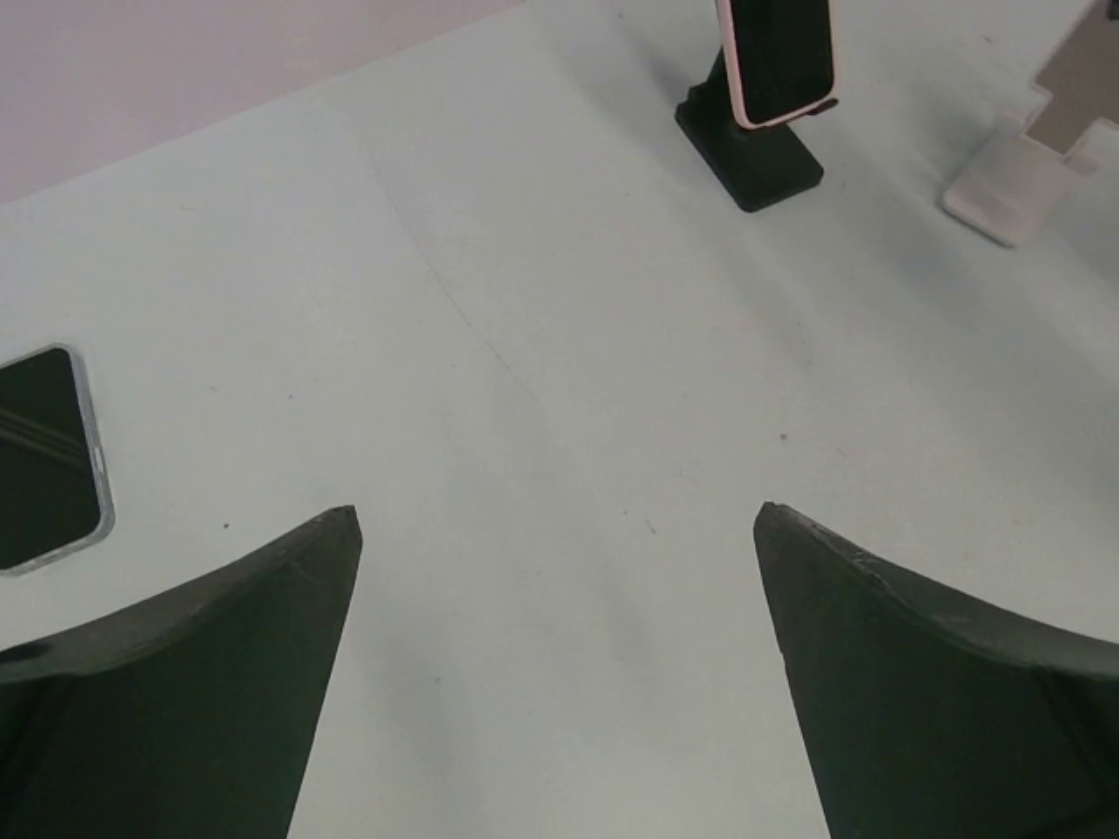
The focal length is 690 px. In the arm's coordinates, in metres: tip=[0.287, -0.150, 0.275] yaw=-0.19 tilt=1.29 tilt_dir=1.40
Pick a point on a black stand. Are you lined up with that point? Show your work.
Black stand: pixel (763, 166)
Spot straight below the gripper: (586, 638)
Offset right in the image ≈ 0.138 m
Offset up in the image ≈ 0.337 m
Image right, in the arm's axes = (cos(yaw), sin(yaw)) = (cos(-0.19), sin(-0.19)) = (0.982, -0.189)
Image up, in the arm's axes = (-sin(yaw), cos(yaw)) = (0.189, 0.982)
Move = offset right · image right + offset up · image up = 0.138 · (0.982, -0.189) + 0.337 · (0.189, 0.982) = (0.199, 0.305) m
Target = tip + move = (0.287, -0.150) + (0.199, 0.305) = (0.486, 0.155) m
Distance to move = √(0.199² + 0.305²) = 0.364 m
Lined up (within 0.02 m)? 0.364 ≥ 0.02, so no
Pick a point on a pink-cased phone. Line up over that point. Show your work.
Pink-cased phone: pixel (731, 70)
Spot straight below the gripper: (586, 638)
Offset right in the image ≈ 0.101 m
Offset up in the image ≈ 0.340 m
Image right, in the arm's axes = (cos(yaw), sin(yaw)) = (cos(-0.19), sin(-0.19)) = (0.982, -0.189)
Image up, in the arm's axes = (-sin(yaw), cos(yaw)) = (0.189, 0.982)
Move = offset right · image right + offset up · image up = 0.101 · (0.982, -0.189) + 0.340 · (0.189, 0.982) = (0.163, 0.315) m
Target = tip + move = (0.287, -0.150) + (0.163, 0.315) = (0.450, 0.165) m
Distance to move = √(0.163² + 0.315²) = 0.355 m
Lined up already (within 0.02 m)? 0.355 ≥ 0.02, so no
